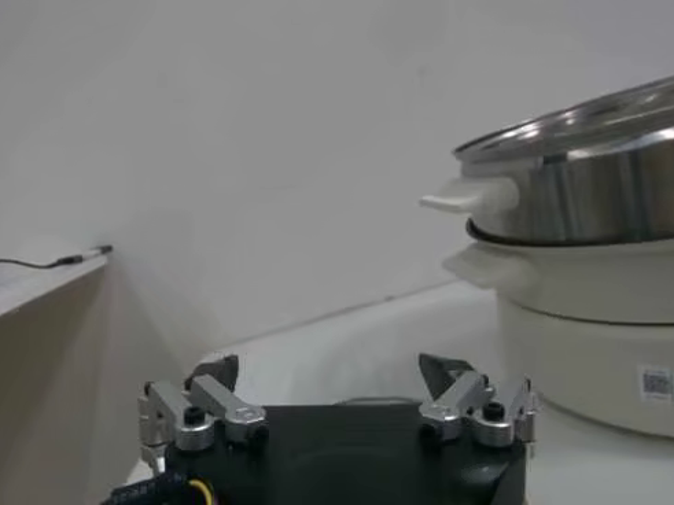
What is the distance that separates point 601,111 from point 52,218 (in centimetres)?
75.6

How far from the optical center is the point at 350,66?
0.657m

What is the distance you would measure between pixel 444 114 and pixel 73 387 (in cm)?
75.9

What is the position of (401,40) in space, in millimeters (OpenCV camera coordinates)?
(91, -303, 653)

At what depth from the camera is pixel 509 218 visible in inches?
13.05

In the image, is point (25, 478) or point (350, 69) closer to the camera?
point (350, 69)

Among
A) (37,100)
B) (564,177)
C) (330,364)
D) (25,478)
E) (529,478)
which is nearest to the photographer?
(564,177)

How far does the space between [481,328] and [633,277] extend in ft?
0.907

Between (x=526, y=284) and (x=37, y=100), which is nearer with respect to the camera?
(x=526, y=284)

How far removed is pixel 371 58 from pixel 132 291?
0.519 m

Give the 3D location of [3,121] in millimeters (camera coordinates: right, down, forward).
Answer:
(-512, -201, 654)

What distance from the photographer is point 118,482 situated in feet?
2.599

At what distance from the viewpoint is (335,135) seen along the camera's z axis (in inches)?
26.64

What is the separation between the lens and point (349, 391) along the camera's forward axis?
0.492 m

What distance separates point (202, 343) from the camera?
741 mm

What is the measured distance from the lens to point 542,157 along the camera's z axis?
0.291m

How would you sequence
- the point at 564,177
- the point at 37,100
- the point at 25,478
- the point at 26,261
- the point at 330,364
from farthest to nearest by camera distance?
1. the point at 25,478
2. the point at 26,261
3. the point at 37,100
4. the point at 330,364
5. the point at 564,177

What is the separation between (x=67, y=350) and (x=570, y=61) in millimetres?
909

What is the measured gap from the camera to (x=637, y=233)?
0.269 metres

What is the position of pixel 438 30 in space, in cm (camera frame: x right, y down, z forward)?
(14.3, -31.5, 65.2)

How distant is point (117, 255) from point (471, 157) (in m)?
0.582

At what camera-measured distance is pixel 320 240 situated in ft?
2.330

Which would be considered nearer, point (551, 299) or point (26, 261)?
point (551, 299)
